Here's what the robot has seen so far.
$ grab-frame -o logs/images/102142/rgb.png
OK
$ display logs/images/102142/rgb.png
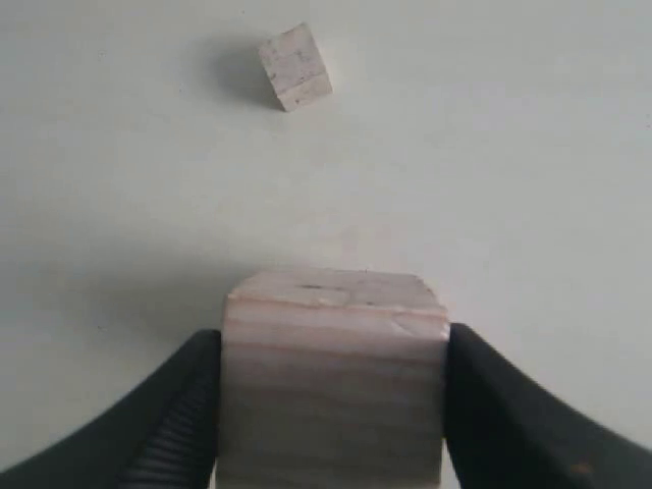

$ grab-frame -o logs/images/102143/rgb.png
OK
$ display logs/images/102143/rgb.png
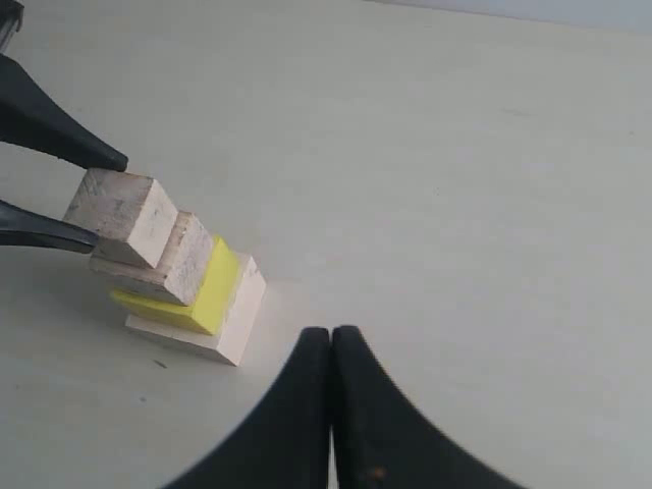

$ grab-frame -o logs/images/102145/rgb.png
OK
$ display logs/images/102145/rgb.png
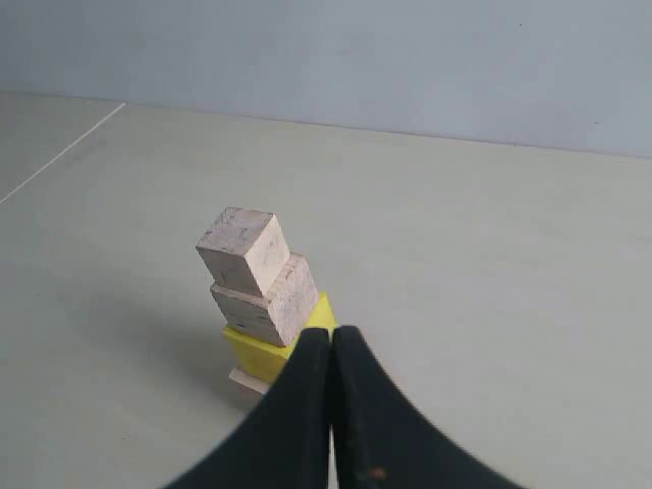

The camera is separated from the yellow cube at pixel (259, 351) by 369 mm.
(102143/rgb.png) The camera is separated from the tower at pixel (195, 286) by 338 mm.
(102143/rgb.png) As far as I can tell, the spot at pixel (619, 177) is 513 mm from the camera.
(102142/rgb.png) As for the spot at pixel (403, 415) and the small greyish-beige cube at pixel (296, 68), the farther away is the small greyish-beige cube at pixel (296, 68).
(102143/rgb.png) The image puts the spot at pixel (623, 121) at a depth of 542 mm.
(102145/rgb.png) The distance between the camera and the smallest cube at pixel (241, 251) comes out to 309 mm.
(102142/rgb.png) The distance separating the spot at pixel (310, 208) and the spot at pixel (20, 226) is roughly 232 mm.
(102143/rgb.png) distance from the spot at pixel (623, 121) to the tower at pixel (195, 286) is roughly 480 mm
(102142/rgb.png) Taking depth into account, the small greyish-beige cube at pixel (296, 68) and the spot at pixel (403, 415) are 275 mm apart.
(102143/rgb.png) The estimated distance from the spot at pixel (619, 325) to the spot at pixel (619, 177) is 155 mm.
